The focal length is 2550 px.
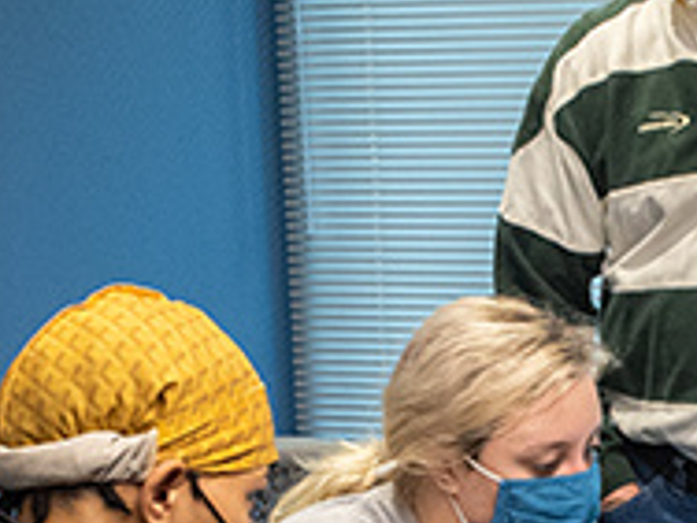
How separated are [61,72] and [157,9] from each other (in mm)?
256

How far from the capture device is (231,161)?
4351 millimetres

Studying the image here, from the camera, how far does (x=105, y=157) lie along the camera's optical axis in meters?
4.07

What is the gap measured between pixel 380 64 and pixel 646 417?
4.74 feet

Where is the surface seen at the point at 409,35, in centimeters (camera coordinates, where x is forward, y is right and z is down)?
(431, 10, -38)

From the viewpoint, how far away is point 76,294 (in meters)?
4.04

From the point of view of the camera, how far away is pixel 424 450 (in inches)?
90.4

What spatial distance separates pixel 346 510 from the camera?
2.32 m

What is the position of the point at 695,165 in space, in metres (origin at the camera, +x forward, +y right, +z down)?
(3.02, 0.41, -0.12)

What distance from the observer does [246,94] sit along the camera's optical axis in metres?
4.38

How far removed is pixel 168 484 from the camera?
1841mm

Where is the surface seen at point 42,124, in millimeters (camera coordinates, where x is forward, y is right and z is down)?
(3946, -450, -203)

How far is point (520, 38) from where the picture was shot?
4.21 m

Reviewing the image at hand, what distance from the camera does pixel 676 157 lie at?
303 centimetres

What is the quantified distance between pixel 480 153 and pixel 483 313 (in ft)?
6.36
